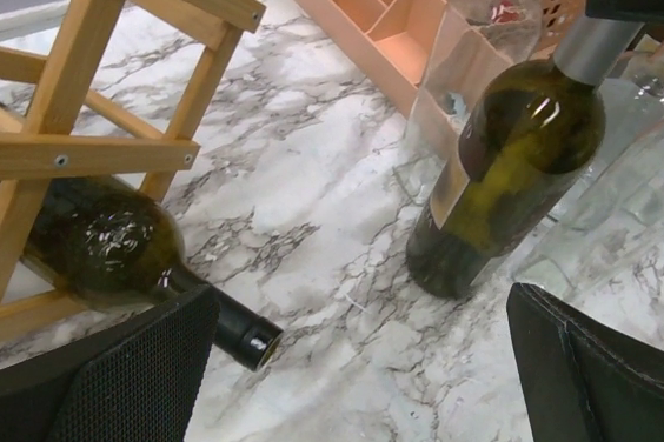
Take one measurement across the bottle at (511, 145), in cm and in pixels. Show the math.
True size ≈ 7.0 cm
Edge pixels: (468, 122), (575, 180)
Size in the image = √((575 − 468)² + (180 − 122)²) = 122 px
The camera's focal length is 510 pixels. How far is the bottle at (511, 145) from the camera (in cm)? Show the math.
Depth = focal length × true size ÷ size in the image = 510 × 7.0 ÷ 122 = 29.3 cm
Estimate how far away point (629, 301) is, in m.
0.461
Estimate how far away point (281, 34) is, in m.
0.553
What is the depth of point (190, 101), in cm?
33.3
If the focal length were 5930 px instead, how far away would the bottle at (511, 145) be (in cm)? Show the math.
Depth = focal length × true size ÷ size in the image = 5930 × 7.0 ÷ 122 = 340.2 cm
